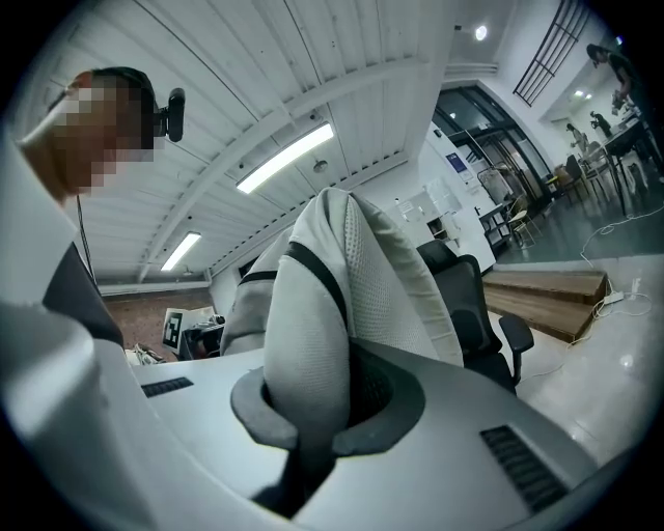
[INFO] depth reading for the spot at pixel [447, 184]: 2.18 meters.
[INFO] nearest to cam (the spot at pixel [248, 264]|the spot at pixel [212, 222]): The spot at pixel [212, 222].
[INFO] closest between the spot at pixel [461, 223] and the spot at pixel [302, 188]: The spot at pixel [461, 223].
